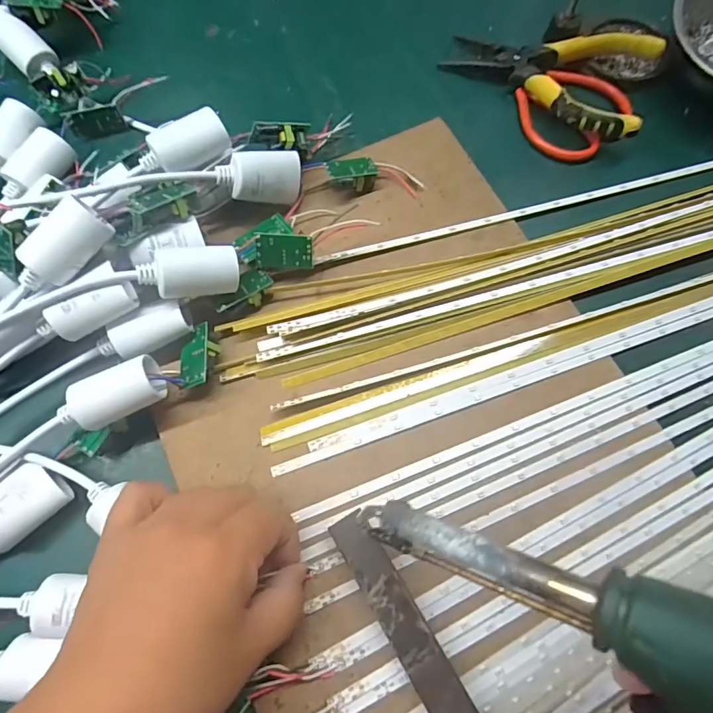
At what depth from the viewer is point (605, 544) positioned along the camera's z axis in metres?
0.256

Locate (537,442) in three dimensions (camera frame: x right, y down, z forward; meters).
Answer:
(0.105, 0.050, 0.276)

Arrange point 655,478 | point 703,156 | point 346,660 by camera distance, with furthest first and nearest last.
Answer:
point 703,156 > point 655,478 > point 346,660

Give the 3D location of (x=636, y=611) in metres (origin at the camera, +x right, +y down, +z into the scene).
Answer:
(0.086, 0.078, 0.146)

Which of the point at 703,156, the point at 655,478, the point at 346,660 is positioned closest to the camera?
the point at 346,660

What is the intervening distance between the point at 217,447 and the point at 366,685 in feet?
0.475

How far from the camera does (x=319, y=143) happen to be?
34.7cm

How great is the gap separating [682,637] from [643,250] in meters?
0.246

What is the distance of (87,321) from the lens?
25.7cm

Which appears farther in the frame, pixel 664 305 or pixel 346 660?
pixel 664 305

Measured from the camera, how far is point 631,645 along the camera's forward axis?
144mm

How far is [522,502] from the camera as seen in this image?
26.4 centimetres

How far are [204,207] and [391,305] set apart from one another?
13.6 cm

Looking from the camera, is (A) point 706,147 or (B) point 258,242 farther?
(A) point 706,147

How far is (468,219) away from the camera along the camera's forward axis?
324 mm

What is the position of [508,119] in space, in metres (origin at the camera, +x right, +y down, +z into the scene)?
(0.114, -0.177, 0.355)

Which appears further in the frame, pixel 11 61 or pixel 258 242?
pixel 11 61

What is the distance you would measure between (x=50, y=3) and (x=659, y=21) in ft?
1.487

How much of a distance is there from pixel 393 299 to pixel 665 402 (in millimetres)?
173

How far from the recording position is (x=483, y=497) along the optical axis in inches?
10.42

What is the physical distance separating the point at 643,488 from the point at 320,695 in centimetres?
20.4

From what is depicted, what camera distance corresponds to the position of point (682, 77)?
1.173ft

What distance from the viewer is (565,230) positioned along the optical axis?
319mm
